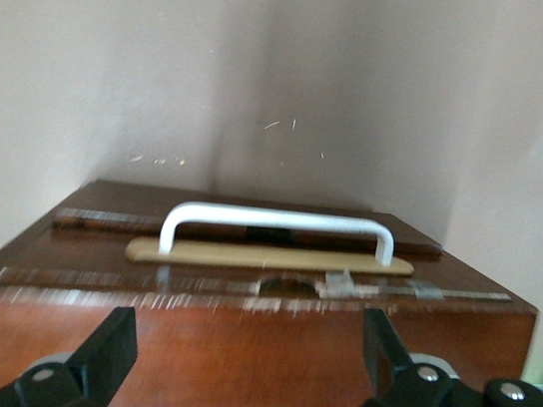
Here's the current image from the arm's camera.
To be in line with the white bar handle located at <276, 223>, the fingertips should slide 1.2 cm to the right.
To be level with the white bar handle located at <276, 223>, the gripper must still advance 9.9 cm.
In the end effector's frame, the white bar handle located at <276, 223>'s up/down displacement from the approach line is 1.9 cm up.
